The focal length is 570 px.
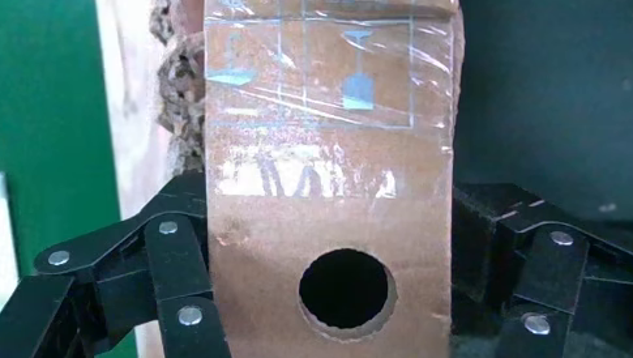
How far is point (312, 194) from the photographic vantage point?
12.5cm

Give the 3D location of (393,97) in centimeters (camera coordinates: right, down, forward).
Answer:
(1.6, -1.8, 12.1)

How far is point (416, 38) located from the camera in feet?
0.391

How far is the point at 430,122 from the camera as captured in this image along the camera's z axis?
0.401 ft

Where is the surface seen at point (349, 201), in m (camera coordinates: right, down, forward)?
(0.007, 0.005, 0.125)

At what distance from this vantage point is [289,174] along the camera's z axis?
12.4 centimetres

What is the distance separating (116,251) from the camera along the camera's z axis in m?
0.119

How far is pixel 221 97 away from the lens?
12.2 centimetres

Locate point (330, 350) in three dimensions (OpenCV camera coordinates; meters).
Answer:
(0.003, 0.038, 0.131)

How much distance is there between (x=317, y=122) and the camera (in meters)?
0.122

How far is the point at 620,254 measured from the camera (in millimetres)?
117

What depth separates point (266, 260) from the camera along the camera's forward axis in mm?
127
